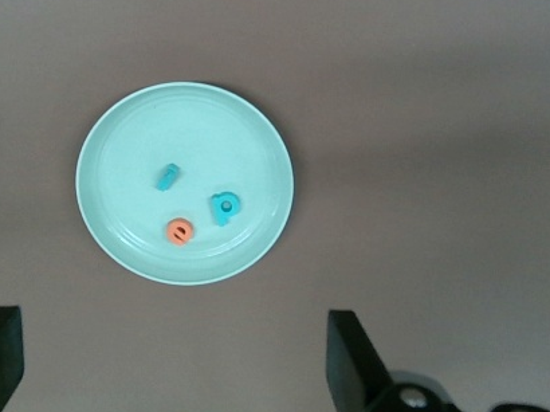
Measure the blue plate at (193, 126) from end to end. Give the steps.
Physical span ≈ 19.8 cm
Edges: (77, 183), (293, 183)
Span in pixels = 293 - 77 = 216 px
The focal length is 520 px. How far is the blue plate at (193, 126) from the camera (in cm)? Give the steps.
Depth = focal length × physical span / span in pixels = 520 × 19.8 / 216 = 47.7 cm
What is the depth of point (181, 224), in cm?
50.1
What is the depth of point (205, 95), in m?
0.467
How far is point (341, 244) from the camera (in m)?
0.513
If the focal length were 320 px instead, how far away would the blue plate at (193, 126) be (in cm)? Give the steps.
Depth = focal length × physical span / span in pixels = 320 × 19.8 / 216 = 29.3 cm
